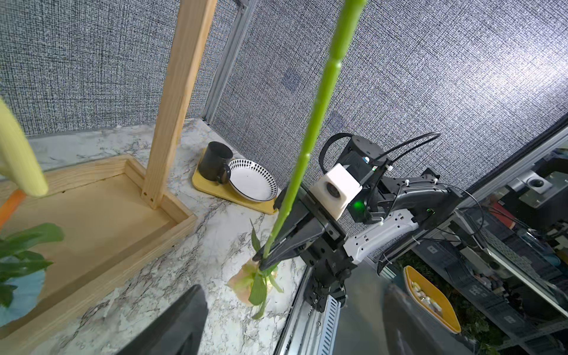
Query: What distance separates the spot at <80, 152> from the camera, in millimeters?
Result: The estimated depth of the spot at <80, 152> from the camera is 479mm.
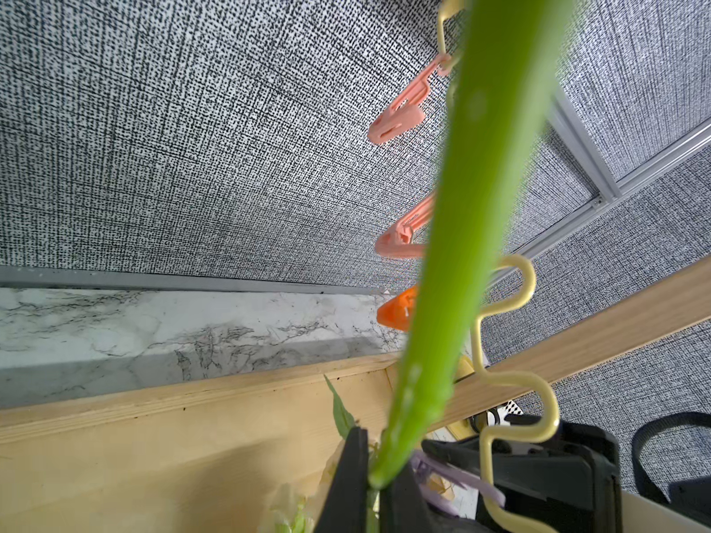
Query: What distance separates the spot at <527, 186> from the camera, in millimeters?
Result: The estimated depth of the spot at <527, 186> from the camera is 597mm.
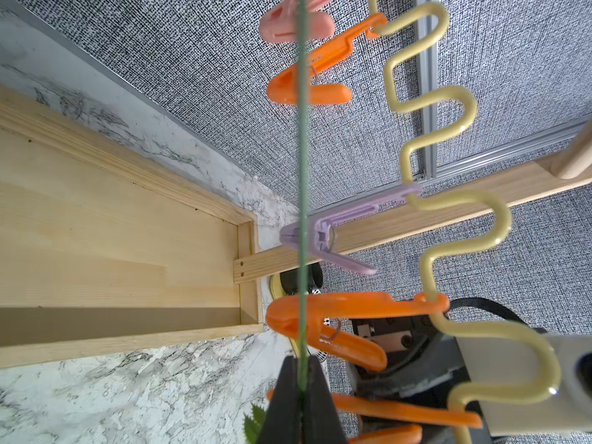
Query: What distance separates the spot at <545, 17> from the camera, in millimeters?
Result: The estimated depth of the spot at <545, 17> from the camera is 444mm.
